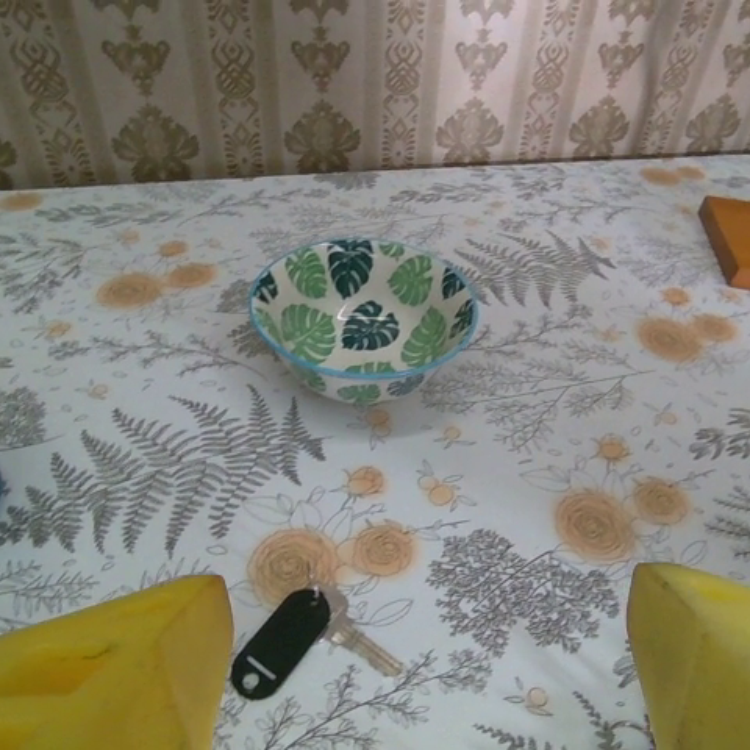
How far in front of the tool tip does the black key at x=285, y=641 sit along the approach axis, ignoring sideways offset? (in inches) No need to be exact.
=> 4 in.
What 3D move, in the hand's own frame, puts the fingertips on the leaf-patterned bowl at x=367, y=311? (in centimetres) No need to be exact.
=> Left: 3 cm, then down: 6 cm, then forward: 29 cm.
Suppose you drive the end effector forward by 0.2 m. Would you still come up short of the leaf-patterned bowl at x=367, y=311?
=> Yes.
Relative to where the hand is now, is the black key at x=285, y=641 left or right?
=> Left.
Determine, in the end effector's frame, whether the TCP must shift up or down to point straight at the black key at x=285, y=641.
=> Down.
